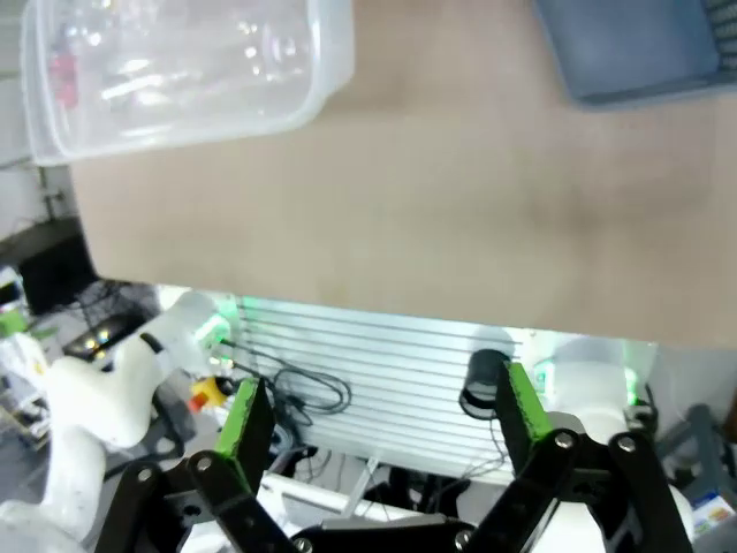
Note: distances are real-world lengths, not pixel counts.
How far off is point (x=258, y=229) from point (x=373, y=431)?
distance from point (x=373, y=431) to point (x=258, y=229) is roughly 20.8 inches

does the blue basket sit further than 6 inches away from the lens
Yes.

